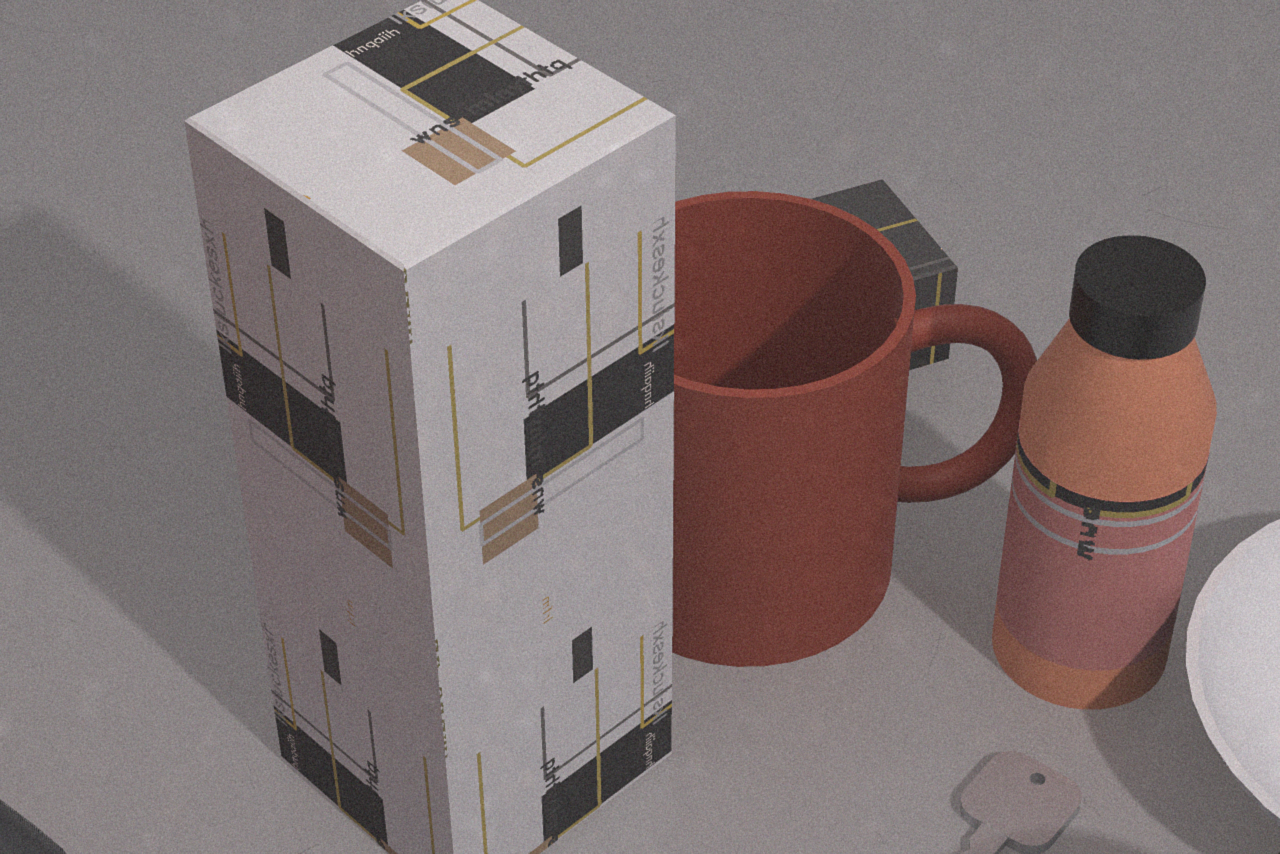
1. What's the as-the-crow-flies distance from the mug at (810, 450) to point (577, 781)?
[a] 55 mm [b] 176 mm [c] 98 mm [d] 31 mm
c
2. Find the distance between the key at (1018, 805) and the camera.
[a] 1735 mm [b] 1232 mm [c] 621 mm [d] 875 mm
c
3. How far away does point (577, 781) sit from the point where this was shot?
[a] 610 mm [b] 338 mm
a
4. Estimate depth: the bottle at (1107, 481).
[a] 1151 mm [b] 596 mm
b
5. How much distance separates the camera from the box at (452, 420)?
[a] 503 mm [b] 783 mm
a
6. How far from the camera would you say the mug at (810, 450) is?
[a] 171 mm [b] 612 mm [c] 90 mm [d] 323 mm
b
